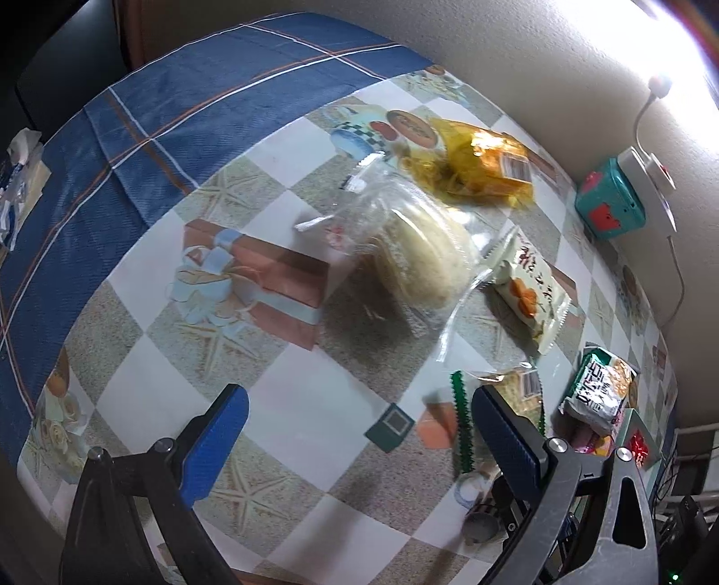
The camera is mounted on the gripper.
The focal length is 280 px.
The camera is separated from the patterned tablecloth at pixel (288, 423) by 5.1 inches.
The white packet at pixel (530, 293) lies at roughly 6.6 inches from the camera.
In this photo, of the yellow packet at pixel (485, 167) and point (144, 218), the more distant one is the yellow packet at pixel (485, 167).
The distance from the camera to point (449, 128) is 6.5 inches.
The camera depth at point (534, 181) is 9.5 inches.
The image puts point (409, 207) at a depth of 5.0 inches.
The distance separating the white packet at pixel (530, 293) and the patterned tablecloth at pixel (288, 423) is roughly 7.0 inches.
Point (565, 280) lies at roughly 8.3 inches from the camera.
